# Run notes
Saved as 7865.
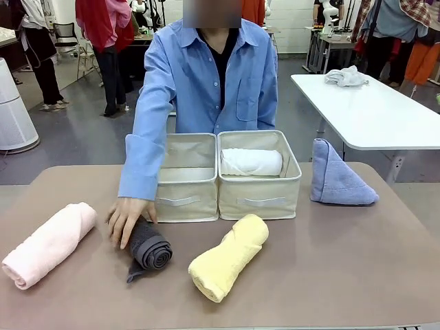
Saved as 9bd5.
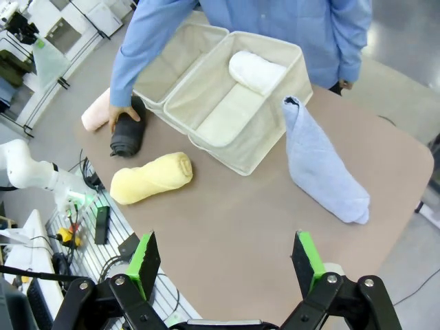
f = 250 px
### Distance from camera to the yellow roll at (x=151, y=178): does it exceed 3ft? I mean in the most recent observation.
No

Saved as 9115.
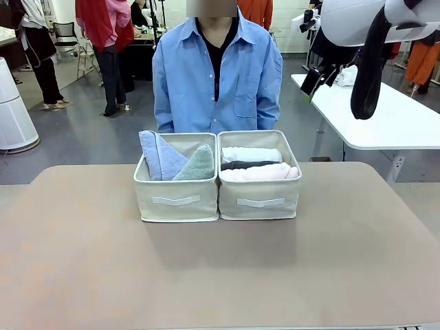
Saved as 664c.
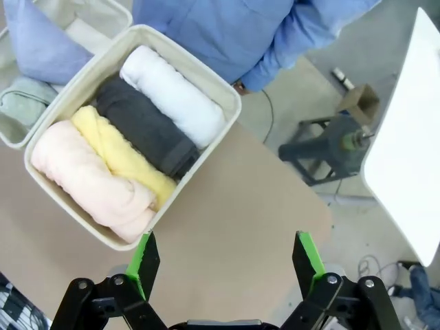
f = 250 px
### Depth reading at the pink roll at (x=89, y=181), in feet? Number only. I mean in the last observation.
1.0

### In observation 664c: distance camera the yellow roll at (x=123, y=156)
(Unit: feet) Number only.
1.2

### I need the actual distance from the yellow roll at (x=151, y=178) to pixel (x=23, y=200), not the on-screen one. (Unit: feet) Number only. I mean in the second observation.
11.5

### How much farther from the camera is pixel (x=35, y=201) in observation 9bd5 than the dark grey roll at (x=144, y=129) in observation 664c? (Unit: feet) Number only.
7.3

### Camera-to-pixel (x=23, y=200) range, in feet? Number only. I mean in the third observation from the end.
9.1

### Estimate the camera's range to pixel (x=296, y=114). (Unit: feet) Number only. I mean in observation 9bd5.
1.2

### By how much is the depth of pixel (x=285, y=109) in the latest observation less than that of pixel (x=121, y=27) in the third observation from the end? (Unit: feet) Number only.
6.2

